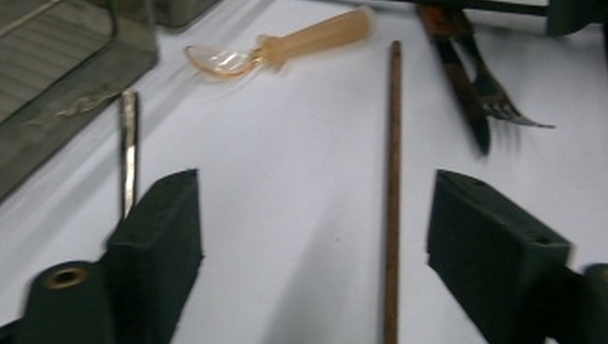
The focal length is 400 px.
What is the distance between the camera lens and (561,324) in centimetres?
7.2

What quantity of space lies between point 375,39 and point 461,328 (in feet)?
0.631

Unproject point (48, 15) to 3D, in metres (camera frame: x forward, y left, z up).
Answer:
(0.150, 0.100, 0.061)

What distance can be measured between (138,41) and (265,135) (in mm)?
84

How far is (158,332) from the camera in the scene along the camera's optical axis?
6.9 cm

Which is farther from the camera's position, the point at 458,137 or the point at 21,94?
the point at 458,137

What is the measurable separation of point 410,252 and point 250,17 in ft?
0.634

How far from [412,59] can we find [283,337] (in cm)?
19.7

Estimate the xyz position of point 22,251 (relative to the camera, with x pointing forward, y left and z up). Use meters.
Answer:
(0.150, 0.111, -0.031)

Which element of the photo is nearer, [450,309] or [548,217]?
[450,309]

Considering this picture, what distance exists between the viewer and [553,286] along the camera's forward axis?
7.1cm

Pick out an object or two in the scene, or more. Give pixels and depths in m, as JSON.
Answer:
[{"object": "metal spoon", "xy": [129, 146], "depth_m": 0.189}, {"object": "chopstick", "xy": [392, 208], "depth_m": 0.185}]

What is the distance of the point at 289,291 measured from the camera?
15.6 cm

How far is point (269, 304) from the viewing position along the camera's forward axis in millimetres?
152

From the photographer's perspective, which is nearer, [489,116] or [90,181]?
[90,181]

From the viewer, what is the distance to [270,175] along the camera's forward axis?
190mm

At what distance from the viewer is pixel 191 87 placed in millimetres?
222

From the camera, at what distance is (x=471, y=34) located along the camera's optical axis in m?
0.274
